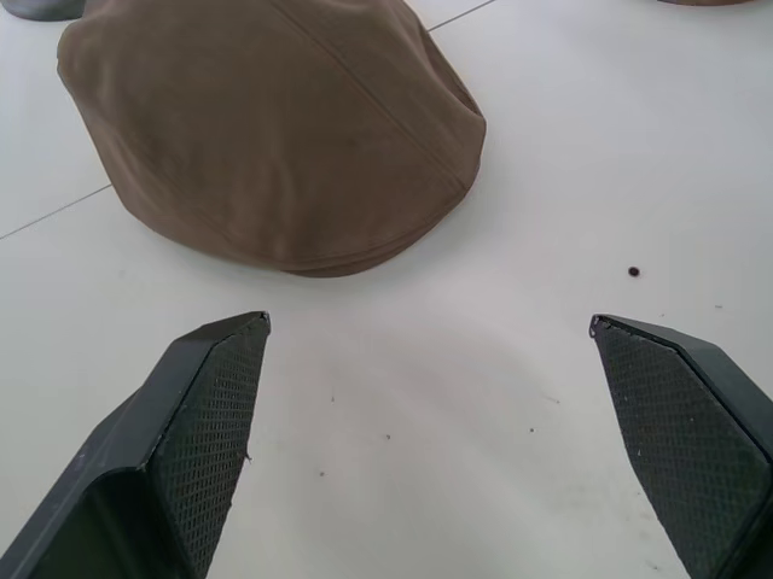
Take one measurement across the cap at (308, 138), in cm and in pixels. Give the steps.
Actual size ≈ 21.0 cm
Endpoints: (91, 138), (483, 138)
Size in pixels = 483 - 91 = 392 px
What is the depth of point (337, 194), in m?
0.228
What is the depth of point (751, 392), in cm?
6.7
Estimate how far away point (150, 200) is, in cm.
24.5
